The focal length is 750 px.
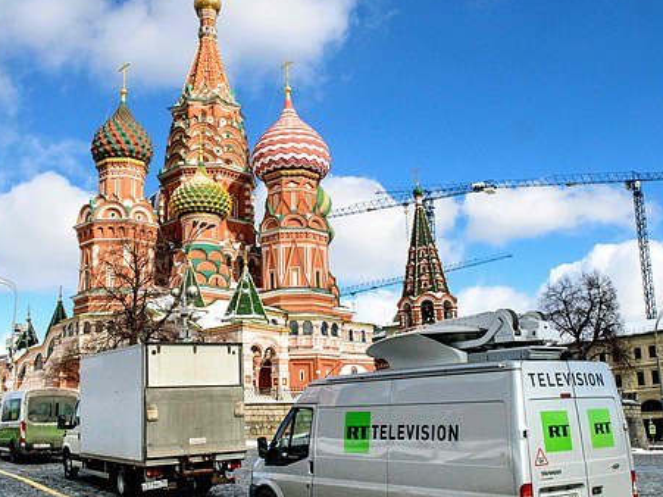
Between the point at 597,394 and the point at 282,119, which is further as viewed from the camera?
the point at 282,119

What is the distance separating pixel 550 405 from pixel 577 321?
137 ft

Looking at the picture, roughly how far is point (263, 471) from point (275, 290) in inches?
1837

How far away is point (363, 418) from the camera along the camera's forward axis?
30.3 feet

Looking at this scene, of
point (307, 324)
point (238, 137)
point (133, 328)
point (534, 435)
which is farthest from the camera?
point (238, 137)

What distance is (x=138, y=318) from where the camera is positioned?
35338mm

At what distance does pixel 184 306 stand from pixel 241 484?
7078 millimetres

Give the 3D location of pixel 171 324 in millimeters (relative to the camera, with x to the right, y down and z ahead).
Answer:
(-10173, 4801, 47164)

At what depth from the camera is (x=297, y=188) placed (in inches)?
2378

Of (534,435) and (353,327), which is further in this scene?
(353,327)

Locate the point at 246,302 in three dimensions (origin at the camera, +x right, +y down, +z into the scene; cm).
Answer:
(-575, 361, 5034)

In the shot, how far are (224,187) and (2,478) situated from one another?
4693 centimetres

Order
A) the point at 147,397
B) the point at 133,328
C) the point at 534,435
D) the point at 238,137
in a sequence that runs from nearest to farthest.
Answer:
the point at 534,435 → the point at 147,397 → the point at 133,328 → the point at 238,137

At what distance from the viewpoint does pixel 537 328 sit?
8951mm

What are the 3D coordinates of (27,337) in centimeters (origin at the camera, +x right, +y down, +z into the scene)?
(-2867, 836, 6915)

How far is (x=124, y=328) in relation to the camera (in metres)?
39.3

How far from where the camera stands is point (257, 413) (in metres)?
33.1

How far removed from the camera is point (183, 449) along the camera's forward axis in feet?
45.8

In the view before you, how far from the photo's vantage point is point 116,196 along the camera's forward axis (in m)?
59.2

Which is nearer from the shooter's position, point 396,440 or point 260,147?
point 396,440

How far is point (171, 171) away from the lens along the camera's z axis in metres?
64.1

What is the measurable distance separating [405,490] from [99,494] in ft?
28.4

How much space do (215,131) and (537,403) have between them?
196 feet
